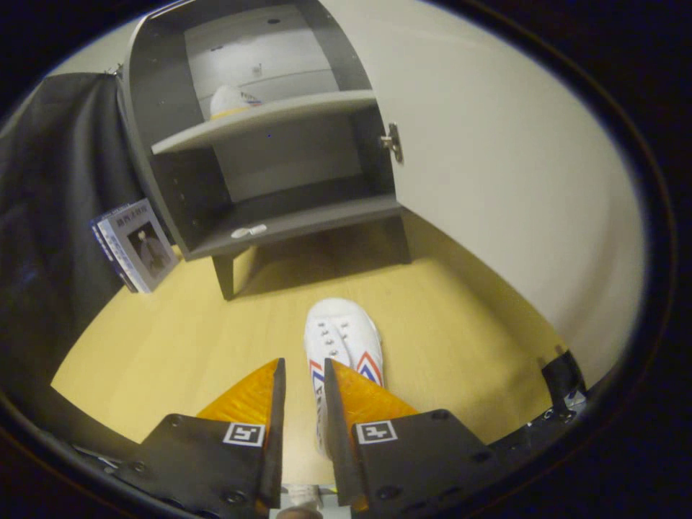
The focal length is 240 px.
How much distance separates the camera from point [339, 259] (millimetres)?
496 mm

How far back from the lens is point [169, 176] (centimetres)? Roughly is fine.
26 cm

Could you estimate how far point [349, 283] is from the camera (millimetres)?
425 mm

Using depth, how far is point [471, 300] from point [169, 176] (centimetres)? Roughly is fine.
53 cm

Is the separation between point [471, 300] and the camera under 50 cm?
yes

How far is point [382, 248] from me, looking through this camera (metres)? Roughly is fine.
0.52 m

